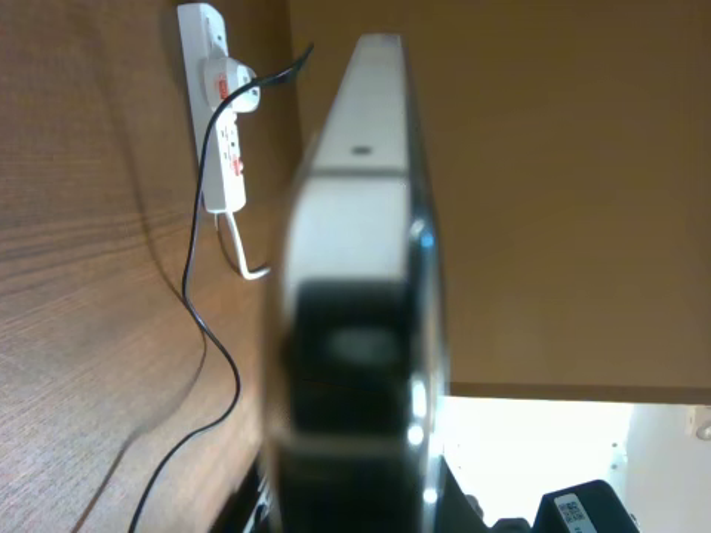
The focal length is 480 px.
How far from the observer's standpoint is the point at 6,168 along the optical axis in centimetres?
28.6

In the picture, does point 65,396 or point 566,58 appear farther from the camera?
point 566,58

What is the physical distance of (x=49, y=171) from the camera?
31.5 centimetres

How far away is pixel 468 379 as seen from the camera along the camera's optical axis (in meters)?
0.919

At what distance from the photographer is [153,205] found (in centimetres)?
42.3

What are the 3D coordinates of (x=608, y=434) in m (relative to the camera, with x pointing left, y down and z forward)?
(-1.182, 0.787, 2.161)

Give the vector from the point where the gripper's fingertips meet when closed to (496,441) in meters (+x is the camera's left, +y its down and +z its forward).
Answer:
(-0.693, 0.830, 2.223)

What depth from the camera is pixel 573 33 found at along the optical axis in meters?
0.722

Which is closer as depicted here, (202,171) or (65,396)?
(65,396)

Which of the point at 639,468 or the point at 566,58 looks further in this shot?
the point at 639,468

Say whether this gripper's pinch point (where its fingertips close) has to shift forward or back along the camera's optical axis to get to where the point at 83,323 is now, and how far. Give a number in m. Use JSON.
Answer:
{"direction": "forward", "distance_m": 0.243}

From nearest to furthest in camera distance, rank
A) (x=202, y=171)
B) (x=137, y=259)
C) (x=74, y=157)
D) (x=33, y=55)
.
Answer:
(x=33, y=55) → (x=74, y=157) → (x=137, y=259) → (x=202, y=171)

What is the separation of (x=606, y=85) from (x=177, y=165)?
0.649m

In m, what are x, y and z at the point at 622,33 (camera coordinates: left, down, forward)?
(-0.410, -0.358, 0.706)

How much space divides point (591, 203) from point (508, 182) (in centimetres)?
14.1

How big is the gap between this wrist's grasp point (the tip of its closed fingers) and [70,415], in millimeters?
304

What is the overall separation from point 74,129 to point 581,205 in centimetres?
71.9

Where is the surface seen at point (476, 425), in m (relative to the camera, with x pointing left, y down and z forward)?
(-0.595, 0.781, 2.321)

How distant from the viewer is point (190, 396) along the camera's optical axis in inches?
18.46

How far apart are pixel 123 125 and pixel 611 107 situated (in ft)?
2.278

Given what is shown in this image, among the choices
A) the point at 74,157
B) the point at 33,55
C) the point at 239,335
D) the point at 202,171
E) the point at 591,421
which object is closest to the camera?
the point at 33,55

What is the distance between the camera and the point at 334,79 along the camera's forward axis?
841 mm

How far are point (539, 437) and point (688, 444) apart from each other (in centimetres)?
65.2

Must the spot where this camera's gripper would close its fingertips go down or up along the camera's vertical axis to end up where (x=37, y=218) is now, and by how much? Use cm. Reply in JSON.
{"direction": "up", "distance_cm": 6.3}

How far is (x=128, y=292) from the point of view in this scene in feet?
1.263

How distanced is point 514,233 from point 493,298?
0.126 metres

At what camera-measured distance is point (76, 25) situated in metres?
0.344
